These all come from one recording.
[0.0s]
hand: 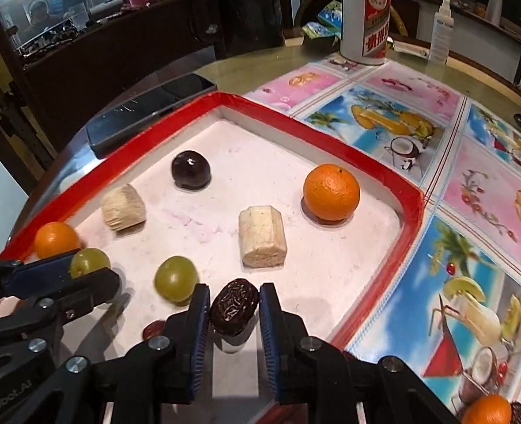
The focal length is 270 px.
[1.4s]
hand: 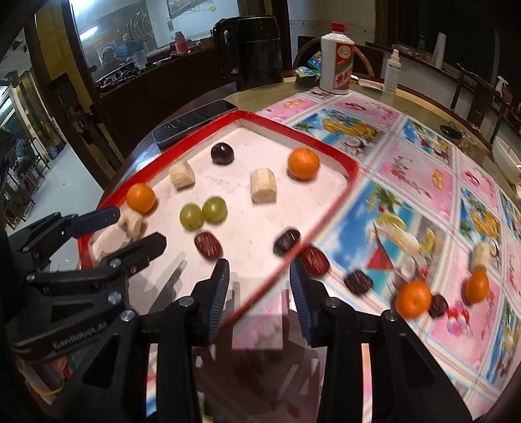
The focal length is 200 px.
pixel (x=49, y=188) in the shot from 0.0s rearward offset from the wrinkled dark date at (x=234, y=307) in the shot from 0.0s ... 124mm
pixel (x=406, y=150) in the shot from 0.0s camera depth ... 226mm
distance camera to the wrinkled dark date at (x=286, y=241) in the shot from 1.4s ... 166mm
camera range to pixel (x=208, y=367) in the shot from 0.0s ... 124mm
